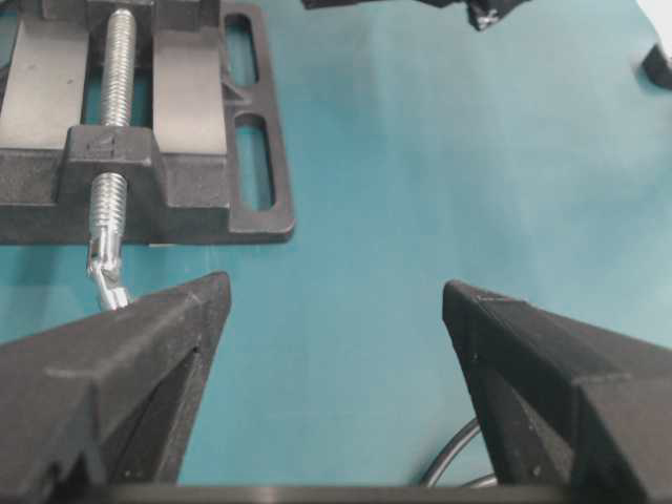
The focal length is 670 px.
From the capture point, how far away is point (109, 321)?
11.6 centimetres

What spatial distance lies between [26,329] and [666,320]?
1.044 feet

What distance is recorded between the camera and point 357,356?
1.006 feet

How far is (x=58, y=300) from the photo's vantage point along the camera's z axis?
0.292 m

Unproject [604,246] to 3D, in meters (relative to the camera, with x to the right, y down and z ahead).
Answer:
(0.160, -0.001, 0.381)

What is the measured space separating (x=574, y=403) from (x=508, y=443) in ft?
0.112

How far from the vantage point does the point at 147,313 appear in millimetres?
123

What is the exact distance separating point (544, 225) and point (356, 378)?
0.513 ft

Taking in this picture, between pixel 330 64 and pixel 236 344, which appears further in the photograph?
pixel 330 64

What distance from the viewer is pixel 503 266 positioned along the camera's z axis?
35.7 cm

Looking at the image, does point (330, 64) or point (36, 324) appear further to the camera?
point (330, 64)

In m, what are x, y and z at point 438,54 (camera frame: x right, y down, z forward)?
(0.079, -0.135, 0.463)

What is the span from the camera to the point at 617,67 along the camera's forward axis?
0.500m

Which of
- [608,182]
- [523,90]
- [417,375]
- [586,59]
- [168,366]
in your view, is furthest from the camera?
[586,59]

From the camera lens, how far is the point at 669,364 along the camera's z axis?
9.8 cm

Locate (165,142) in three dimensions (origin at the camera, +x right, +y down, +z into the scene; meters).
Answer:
(-0.076, -0.050, 0.318)

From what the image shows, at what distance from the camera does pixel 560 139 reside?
433mm

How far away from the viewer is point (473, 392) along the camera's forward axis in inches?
5.67

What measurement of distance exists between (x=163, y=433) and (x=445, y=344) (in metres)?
0.212

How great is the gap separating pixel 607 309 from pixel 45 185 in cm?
28.5

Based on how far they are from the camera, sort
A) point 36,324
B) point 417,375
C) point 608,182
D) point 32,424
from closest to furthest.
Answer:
point 32,424, point 36,324, point 417,375, point 608,182

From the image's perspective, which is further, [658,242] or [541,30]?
[541,30]

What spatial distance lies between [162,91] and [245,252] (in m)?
0.093
